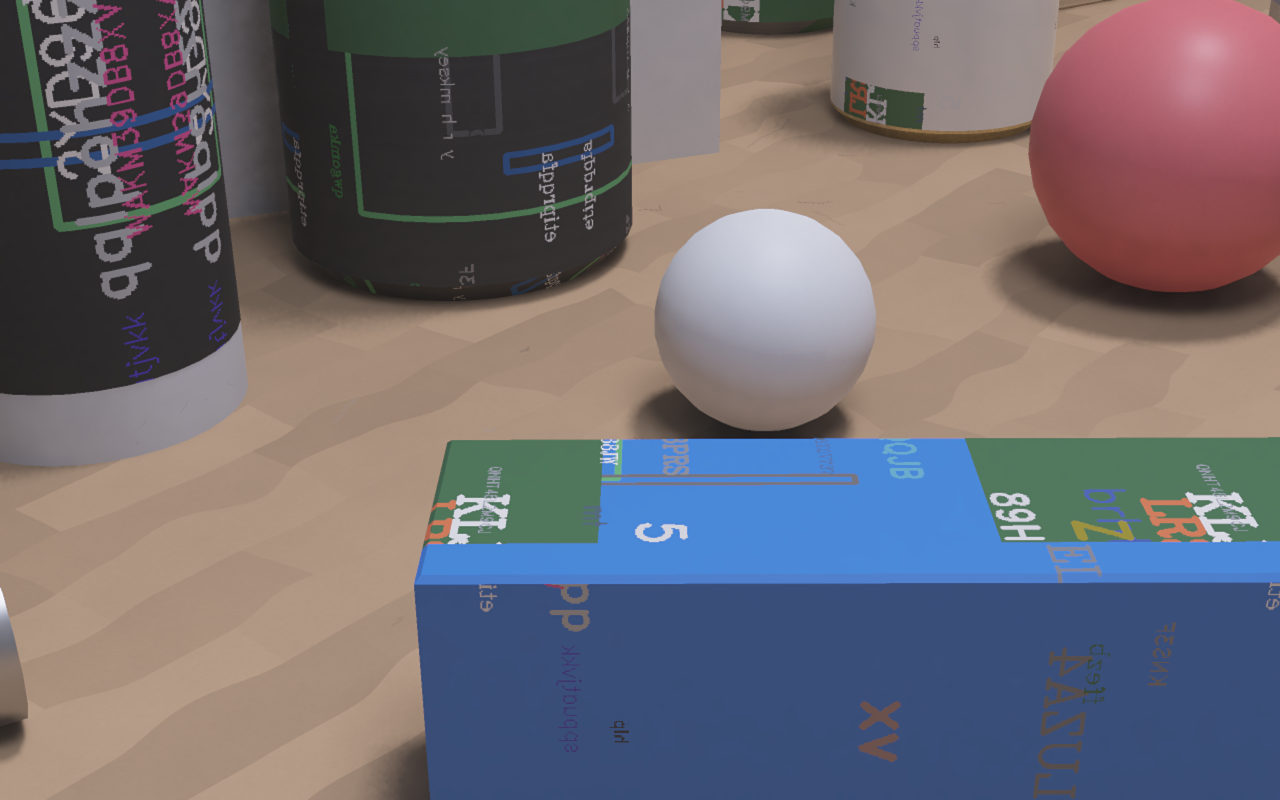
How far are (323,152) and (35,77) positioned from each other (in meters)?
0.097

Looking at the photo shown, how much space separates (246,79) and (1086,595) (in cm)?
30.0

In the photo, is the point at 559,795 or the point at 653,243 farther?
the point at 653,243

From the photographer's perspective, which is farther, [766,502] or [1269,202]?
[1269,202]

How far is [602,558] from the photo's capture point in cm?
20.3

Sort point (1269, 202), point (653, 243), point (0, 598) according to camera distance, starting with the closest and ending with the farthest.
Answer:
point (0, 598), point (1269, 202), point (653, 243)

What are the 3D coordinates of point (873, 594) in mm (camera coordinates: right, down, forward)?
(27, 23, 199)

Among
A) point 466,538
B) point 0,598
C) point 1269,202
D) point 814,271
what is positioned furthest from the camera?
point 1269,202

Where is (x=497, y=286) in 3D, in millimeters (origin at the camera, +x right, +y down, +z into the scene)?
(-33, -26, 392)

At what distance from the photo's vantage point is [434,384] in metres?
0.357

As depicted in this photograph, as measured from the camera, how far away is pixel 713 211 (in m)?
0.451

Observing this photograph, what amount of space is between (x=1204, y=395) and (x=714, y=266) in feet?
0.360

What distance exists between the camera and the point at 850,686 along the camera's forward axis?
0.205 m

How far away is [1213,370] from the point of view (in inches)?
14.18

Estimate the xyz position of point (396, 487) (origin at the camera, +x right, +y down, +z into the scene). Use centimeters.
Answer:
(-4.5, 1.6, 31.7)

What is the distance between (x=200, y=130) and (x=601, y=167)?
0.105m

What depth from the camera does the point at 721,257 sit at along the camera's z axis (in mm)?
316

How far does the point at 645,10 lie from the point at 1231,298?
17.5cm

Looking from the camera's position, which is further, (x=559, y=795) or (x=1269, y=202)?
(x=1269, y=202)

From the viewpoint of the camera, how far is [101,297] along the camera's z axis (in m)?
0.313

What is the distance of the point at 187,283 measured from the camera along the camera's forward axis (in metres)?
0.325

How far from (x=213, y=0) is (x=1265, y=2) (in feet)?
1.381

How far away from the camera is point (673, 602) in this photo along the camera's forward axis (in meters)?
0.200
